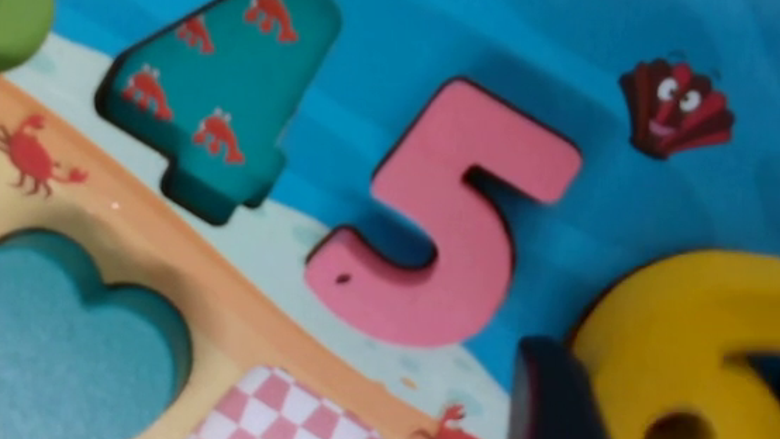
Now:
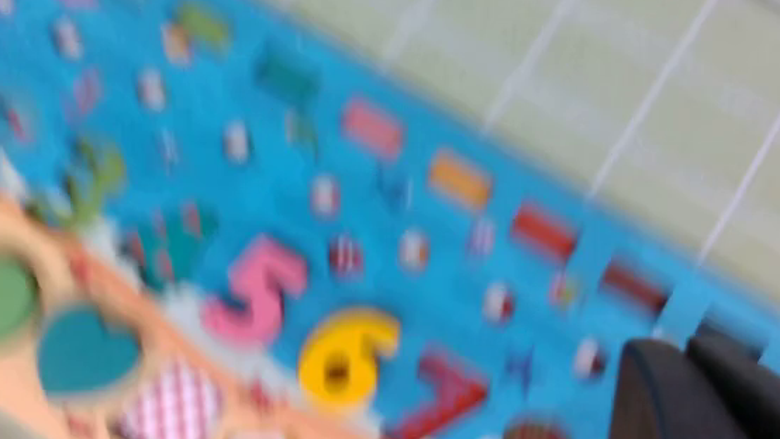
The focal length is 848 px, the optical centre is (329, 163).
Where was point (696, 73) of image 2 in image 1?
out of view
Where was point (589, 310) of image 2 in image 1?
out of view
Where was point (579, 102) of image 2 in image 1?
out of view
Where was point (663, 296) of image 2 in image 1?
out of view
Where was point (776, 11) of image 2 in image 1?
out of view
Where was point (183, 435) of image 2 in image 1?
out of view
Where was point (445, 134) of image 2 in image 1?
out of view
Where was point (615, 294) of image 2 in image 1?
out of view
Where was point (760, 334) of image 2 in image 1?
out of view
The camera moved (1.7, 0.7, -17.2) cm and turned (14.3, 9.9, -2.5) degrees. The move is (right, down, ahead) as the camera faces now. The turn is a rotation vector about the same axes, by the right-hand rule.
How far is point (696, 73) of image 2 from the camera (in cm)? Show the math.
Same point in image 1: out of view, so can't triangulate
Estimated depth: about 32.3 cm
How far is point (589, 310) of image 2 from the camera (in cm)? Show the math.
Same point in image 1: out of view, so can't triangulate
Estimated depth: about 30.6 cm
